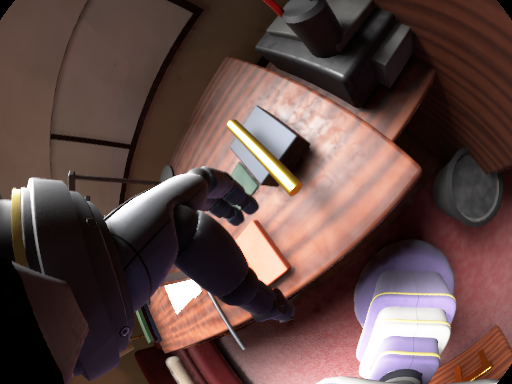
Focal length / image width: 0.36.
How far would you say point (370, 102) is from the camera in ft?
1.268

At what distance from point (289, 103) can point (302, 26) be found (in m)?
0.184

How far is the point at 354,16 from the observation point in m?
0.234

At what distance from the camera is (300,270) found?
1.166 ft

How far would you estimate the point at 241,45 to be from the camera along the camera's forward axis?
3.967 ft

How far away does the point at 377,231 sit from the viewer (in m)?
0.858

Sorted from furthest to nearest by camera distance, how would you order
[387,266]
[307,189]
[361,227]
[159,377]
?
[159,377], [387,266], [307,189], [361,227]

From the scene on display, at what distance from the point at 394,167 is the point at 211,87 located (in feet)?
2.148

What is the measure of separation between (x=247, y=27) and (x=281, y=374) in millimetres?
3040

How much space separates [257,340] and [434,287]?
5.004 feet

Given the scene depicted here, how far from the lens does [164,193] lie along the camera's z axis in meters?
0.071

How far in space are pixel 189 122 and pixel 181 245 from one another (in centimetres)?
75.5

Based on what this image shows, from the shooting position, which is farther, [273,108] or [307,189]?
[273,108]

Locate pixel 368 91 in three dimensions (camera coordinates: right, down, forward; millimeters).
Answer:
(285, -254, 362)

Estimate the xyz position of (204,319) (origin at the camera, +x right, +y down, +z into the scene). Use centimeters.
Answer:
(-20.0, 49.5, 58.5)

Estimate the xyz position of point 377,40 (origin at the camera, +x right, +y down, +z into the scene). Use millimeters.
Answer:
(262, -327, 243)

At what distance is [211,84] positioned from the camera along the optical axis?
2.046 ft

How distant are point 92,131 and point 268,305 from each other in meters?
1.543

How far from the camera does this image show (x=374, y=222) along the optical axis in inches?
10.62

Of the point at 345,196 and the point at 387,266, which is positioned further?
the point at 387,266

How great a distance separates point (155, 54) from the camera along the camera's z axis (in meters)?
0.857

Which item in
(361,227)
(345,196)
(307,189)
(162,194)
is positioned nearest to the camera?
(162,194)

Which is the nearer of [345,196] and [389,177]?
[389,177]
